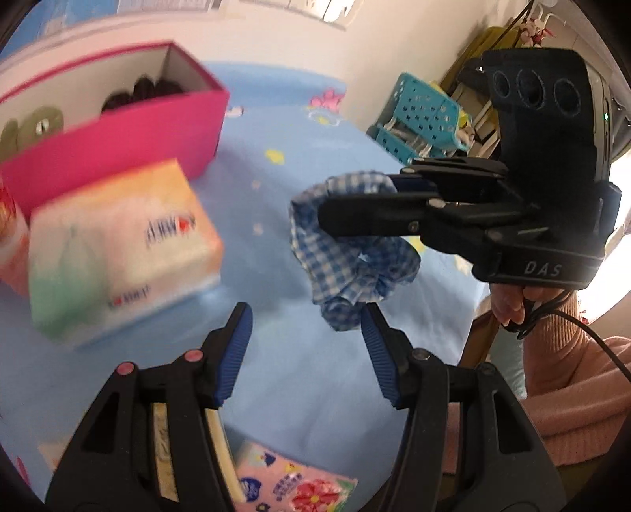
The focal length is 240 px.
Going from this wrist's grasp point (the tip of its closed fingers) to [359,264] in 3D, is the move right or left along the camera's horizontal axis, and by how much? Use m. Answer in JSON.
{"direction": "right", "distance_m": 0.027}

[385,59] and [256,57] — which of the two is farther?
[385,59]

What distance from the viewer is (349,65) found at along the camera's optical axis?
0.449 meters

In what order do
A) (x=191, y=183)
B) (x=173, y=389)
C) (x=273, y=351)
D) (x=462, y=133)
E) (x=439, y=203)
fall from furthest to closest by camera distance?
(x=462, y=133), (x=191, y=183), (x=273, y=351), (x=439, y=203), (x=173, y=389)

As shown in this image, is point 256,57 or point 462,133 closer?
point 256,57

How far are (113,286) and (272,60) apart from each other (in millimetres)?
437

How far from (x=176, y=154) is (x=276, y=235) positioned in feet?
0.365

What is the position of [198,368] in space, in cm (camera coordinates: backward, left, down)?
(-6.8, 3.5, 4.0)

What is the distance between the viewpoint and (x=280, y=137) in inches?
12.13

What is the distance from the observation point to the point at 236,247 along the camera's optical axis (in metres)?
0.189

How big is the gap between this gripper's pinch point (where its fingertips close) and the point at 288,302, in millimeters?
51

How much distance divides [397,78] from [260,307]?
0.781 m

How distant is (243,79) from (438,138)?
23.35 inches

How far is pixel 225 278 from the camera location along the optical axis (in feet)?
0.562

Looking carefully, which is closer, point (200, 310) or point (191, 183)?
point (200, 310)

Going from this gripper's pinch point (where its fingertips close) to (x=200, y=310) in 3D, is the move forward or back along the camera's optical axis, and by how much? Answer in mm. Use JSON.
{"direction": "forward", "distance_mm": 20}

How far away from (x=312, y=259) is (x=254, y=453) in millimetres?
111

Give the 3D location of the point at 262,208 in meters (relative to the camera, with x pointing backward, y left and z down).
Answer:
(-0.222, 0.040, -0.037)

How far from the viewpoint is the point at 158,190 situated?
12.6 centimetres

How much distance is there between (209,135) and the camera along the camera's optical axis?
0.581 feet

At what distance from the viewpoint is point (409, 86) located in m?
0.592

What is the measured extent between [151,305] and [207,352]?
0.075 m

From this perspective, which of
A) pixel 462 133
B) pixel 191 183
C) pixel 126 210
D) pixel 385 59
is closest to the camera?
pixel 126 210

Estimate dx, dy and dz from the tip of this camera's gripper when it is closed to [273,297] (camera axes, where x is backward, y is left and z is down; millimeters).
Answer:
(-46, 24, 2)

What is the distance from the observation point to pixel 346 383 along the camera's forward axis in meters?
0.157

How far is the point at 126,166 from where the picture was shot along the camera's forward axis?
0.134m

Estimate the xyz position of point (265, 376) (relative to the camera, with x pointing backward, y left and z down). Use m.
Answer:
(-0.141, 0.026, 0.085)
